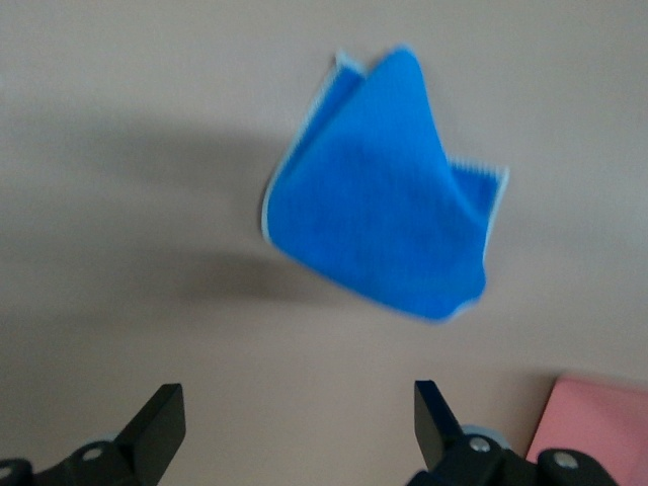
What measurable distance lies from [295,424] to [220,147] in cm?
21.6

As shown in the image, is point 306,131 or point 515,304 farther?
point 515,304

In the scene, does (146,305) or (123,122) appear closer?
(123,122)

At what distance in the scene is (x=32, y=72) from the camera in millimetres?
234

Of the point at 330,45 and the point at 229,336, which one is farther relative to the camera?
the point at 229,336

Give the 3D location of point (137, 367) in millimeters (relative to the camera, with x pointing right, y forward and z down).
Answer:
(-137, 282, 89)

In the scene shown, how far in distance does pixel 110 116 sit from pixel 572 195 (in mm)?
322

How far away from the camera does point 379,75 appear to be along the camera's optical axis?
0.801 ft

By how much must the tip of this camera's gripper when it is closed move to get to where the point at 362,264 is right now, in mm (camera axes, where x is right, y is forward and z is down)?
(36, 107, -46)

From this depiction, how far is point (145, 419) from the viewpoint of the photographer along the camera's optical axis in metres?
0.12

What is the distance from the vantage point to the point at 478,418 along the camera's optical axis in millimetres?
323

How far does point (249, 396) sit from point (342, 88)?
23.1cm

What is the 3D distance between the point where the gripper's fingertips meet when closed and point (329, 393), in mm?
150

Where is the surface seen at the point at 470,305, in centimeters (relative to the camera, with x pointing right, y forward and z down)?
(10.9, 29.6, 4.6)

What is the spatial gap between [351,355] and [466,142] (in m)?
0.18

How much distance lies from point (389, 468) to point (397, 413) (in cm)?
5.2

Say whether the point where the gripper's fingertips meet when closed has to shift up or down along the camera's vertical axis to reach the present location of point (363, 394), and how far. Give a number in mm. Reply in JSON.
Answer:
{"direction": "down", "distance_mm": 58}

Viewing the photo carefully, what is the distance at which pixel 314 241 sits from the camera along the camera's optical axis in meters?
0.27

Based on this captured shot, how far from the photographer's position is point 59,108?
24.0cm

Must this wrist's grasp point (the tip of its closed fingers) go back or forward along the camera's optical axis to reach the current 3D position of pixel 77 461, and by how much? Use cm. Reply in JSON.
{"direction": "back", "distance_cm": 6.4}

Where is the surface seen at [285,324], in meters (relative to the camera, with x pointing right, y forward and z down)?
(-0.030, 0.286, 0.058)

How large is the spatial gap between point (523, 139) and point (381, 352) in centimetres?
18.6

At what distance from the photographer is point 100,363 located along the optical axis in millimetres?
279

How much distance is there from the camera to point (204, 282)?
0.897ft

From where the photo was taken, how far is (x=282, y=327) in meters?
0.29
